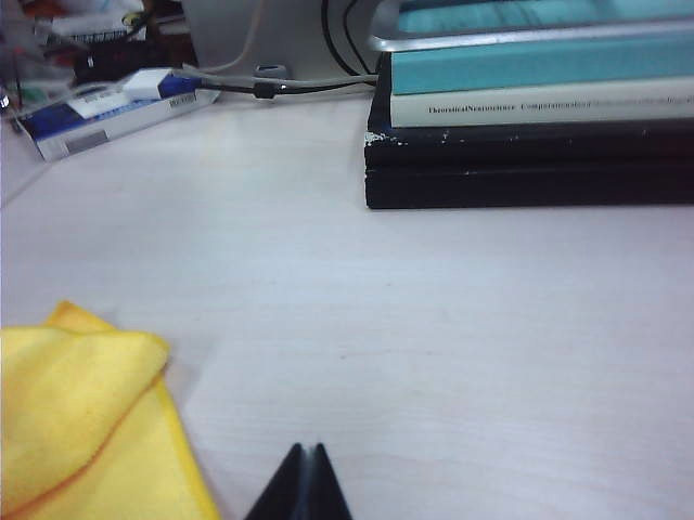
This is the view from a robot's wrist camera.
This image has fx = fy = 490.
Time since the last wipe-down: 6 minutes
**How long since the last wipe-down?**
The last wipe-down was 6 minutes ago.

**Please report the distance between the lens and the rag near (77,416).**
approx. 0.218 meters

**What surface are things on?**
They are on a pale, whitish tabletop.

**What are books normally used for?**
Reading and learning

**which is deeper the books near (531,119) or the surface at (163,343)**
the books near (531,119)

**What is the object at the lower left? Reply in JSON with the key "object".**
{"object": "yellow cloth"}

